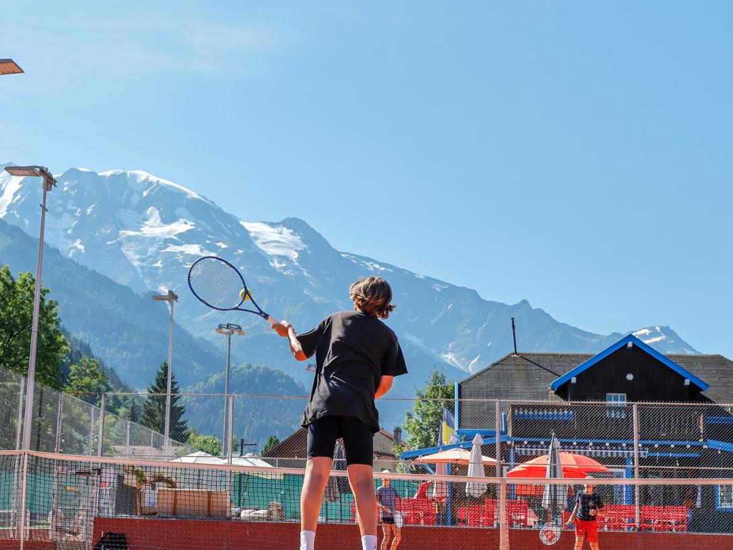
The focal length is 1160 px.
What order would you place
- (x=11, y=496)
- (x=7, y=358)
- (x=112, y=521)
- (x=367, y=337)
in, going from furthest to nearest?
(x=7, y=358) > (x=11, y=496) > (x=112, y=521) > (x=367, y=337)

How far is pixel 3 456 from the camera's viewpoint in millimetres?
25769

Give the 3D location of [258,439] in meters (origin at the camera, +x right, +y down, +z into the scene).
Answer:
(-4.95, 7.49, 52.56)

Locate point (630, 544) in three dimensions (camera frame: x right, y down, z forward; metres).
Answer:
(4.19, 4.29, 18.50)

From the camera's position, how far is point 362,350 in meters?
6.84

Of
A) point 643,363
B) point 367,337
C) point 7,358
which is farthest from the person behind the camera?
point 7,358

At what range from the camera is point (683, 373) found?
122 feet

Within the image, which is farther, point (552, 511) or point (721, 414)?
point (721, 414)

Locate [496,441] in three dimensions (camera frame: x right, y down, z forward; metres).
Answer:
(2.36, 3.04, 21.11)

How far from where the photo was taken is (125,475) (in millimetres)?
20180

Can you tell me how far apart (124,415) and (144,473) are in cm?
1028

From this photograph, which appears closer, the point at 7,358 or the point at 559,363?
the point at 559,363

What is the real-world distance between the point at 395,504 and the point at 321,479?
39.0 ft

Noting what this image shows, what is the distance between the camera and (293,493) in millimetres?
21268

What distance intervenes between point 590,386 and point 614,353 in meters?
1.35

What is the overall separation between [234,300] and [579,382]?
78.8 ft

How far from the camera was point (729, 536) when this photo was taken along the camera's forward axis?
18.5m

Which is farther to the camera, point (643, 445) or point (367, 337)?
point (643, 445)

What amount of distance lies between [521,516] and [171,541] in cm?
593

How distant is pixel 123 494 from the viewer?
67.2 feet

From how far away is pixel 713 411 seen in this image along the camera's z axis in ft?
90.7

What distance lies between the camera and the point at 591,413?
2639 centimetres

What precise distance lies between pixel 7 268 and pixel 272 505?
169 feet
